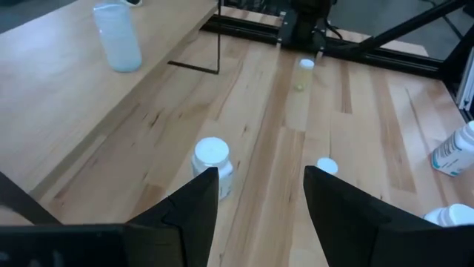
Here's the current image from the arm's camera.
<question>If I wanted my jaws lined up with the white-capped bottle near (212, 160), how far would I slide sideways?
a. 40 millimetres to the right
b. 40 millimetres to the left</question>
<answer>b</answer>
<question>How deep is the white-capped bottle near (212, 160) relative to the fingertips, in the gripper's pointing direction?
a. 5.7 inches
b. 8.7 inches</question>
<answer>a</answer>
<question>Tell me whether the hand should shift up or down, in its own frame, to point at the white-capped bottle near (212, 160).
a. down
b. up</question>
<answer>a</answer>
